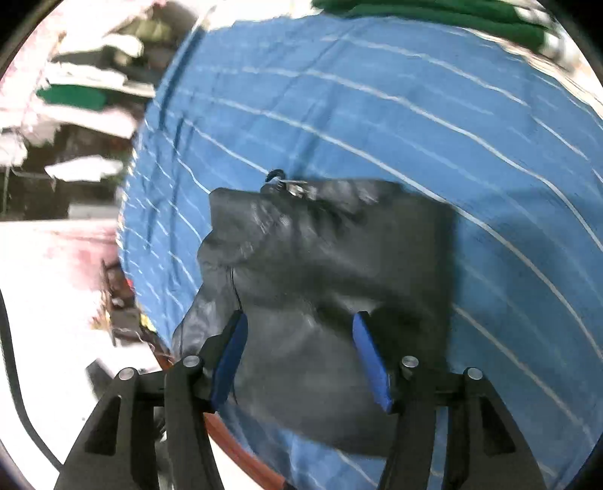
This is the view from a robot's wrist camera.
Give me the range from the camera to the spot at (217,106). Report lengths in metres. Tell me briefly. The estimated depth of the spot at (217,106) from the camera is 0.391 metres.
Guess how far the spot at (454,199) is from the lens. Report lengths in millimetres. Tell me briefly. The z-distance from the camera to the spot at (454,199) is 184 millimetres.
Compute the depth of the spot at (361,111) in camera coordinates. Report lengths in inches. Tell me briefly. The distance from the camera to the spot at (361,111) is 9.1 inches.
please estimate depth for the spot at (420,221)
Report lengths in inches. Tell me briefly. The distance between the lens and the spot at (420,221) is 7.4 inches.
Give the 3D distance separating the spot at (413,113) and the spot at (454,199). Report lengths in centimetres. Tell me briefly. Taking depth into account, the spot at (413,113) and the spot at (454,199) are 10.4 centimetres apart.
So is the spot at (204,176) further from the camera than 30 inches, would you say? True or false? False.
